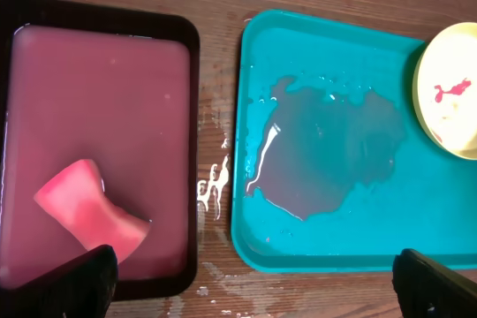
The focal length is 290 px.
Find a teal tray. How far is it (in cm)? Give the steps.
Position in the image: (423, 200)
Opposite edges: (376, 31), (376, 270)
Size in pixels = 270 - 31 = 239 px
Actual size ≈ 30.6 cm
Distance from the camera = focal length * actual size / size in pixels = 290 * 30.6 / 239 = 37.1 cm
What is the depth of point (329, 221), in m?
0.344
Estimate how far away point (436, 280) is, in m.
0.074
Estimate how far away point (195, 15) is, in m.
0.330
